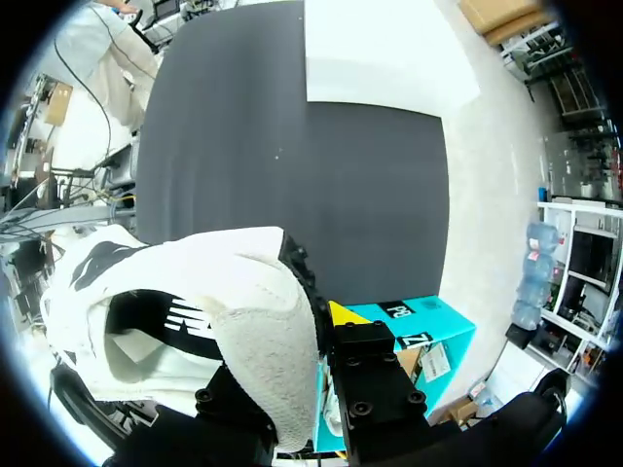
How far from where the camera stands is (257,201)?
1.190ft

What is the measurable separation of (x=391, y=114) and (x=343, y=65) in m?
0.18

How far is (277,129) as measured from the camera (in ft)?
1.14

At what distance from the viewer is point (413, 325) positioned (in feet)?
0.97

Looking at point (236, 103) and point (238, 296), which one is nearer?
point (238, 296)

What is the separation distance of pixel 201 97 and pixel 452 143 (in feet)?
1.81

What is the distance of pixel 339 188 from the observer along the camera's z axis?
1.204 ft

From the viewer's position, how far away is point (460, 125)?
1.038ft

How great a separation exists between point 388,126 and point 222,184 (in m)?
0.34

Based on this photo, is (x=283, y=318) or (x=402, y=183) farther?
(x=402, y=183)

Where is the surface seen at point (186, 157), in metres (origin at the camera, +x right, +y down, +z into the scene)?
(-0.257, -0.147, 0.343)

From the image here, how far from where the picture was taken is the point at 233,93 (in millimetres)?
332

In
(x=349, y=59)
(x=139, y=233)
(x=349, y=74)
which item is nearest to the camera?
(x=349, y=59)

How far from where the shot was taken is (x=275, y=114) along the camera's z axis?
1.127 feet

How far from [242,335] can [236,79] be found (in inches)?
18.29

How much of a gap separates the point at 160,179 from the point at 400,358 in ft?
2.32

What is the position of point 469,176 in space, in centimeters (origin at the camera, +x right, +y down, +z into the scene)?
(32.7, -11.1, 33.0)

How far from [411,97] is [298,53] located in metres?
0.26

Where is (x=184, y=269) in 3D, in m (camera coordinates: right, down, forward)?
(-0.052, 0.016, 0.071)

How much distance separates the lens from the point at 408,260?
391 millimetres

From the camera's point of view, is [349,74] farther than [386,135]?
No

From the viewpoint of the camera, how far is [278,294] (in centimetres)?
7.5

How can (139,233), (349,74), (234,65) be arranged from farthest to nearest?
(139,233)
(234,65)
(349,74)
